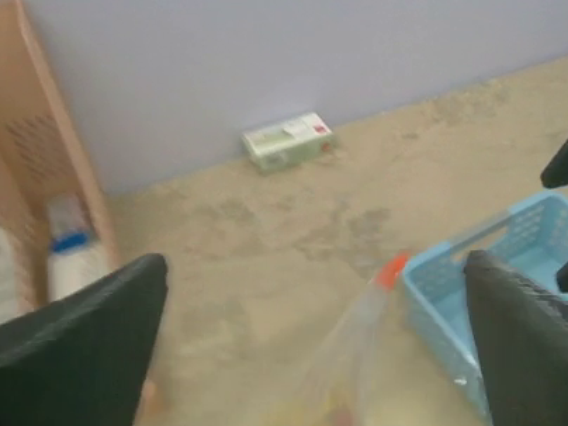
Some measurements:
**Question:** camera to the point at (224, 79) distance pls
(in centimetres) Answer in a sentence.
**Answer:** From where the picture was taken, the point at (224, 79) is about 69.4 cm away.

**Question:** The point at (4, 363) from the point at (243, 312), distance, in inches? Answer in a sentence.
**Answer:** A straight line from the point at (4, 363) to the point at (243, 312) would be 20.5 in long.

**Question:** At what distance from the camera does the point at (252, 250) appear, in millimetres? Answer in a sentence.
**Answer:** The point at (252, 250) is at a depth of 654 mm.

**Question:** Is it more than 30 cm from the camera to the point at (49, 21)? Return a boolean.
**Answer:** True

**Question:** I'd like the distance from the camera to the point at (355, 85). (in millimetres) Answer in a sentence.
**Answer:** Measured from the camera, the point at (355, 85) is 774 mm away.

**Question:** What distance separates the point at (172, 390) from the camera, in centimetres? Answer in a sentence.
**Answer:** The point at (172, 390) lies at roughly 54.7 cm from the camera.

